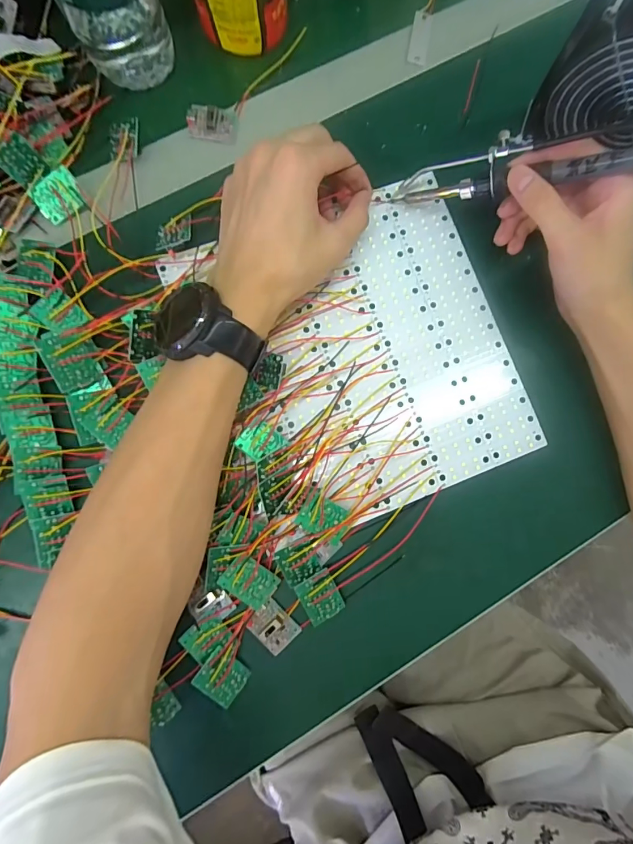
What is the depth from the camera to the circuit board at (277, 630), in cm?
30.6
